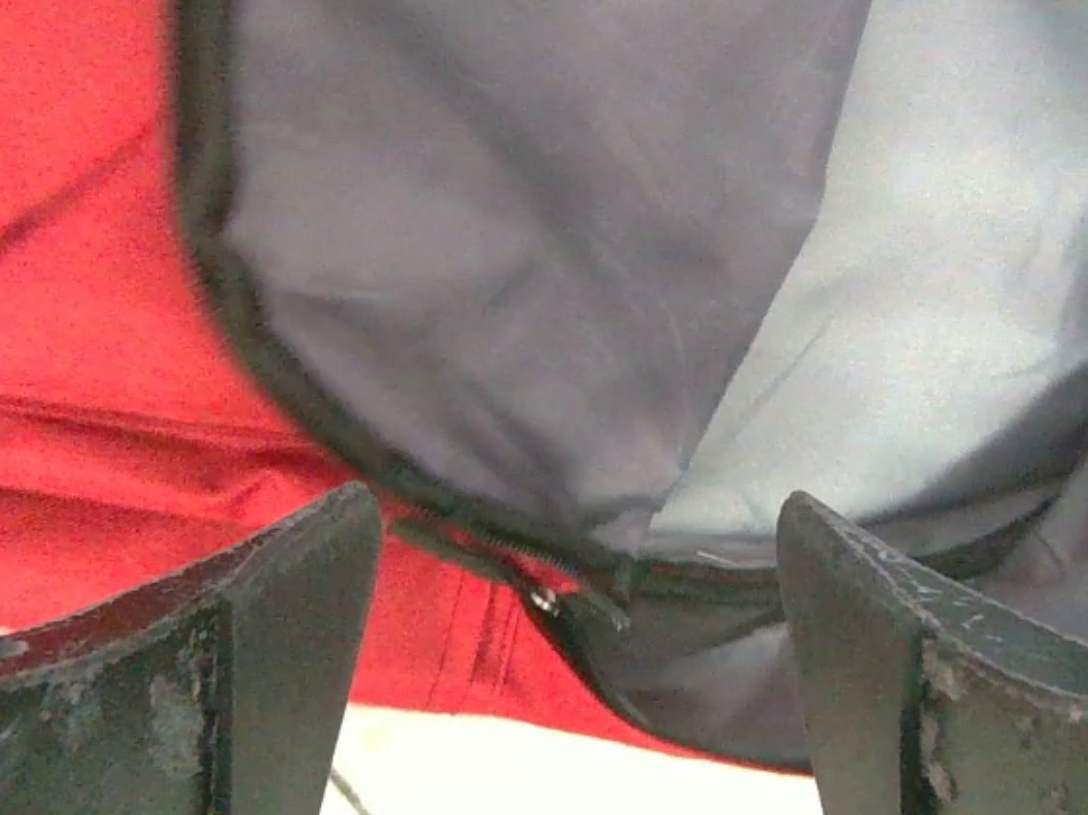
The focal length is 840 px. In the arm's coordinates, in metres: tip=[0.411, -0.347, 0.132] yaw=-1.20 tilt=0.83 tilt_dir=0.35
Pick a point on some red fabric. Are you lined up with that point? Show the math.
Red fabric: at (45, 448)
Going straight down, the gripper lands at: (579, 460)
Gap right in the picture ≈ -0.135 m
Gap up in the picture ≈ 0.002 m
Picture right, in the arm's axes = (cos(yaw), sin(yaw)) = (cos(-1.20), sin(-1.20)) = (0.362, -0.932)
Picture up, in the arm's axes = (-sin(yaw), cos(yaw)) = (0.932, 0.362)
Move = gap right × picture right + gap up × picture up = -0.135 × (0.362, -0.932) + 0.002 × (0.932, 0.362) = (-0.047, 0.127) m
Goal = tip + move = (0.411, -0.347) + (-0.047, 0.127) = (0.364, -0.220) m
Distance to move = √((-0.047)² + 0.127²) = 0.135 m
Lined up (within 0.02 m)? 0.135 ≥ 0.02, so no
